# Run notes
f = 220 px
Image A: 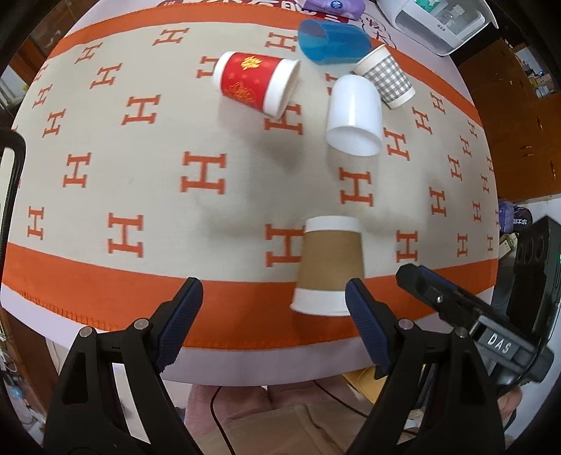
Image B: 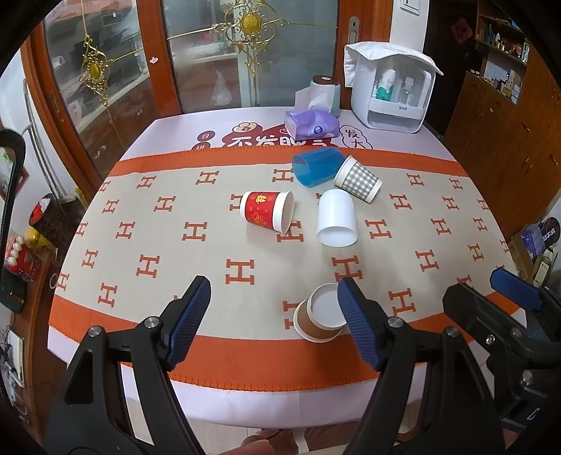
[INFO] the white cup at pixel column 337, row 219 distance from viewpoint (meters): 0.33
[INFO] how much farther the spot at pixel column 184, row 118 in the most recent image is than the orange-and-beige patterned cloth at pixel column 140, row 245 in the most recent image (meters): 0.34
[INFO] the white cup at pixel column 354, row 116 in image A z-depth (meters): 0.20
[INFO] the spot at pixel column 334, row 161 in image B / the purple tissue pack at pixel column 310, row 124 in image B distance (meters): 0.18
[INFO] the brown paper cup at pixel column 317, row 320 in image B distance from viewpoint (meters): 0.22
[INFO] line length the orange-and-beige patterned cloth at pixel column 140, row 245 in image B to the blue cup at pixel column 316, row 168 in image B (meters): 0.39
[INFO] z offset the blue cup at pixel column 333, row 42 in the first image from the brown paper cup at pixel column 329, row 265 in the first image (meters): 0.04
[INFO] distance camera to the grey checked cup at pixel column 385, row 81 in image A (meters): 0.23
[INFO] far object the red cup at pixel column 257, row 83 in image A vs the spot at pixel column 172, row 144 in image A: spot at pixel column 172, row 144 in image A
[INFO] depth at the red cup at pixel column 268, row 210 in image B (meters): 0.35
